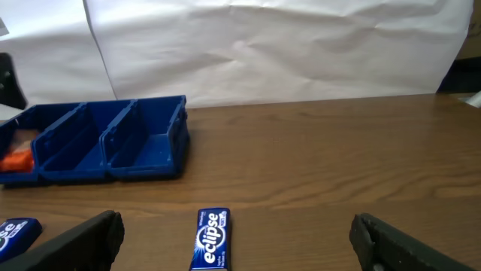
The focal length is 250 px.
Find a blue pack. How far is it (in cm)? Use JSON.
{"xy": [211, 258], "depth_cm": 24.1}
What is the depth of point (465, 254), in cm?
25.2
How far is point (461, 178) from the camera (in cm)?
34.9
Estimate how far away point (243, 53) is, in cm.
53.4
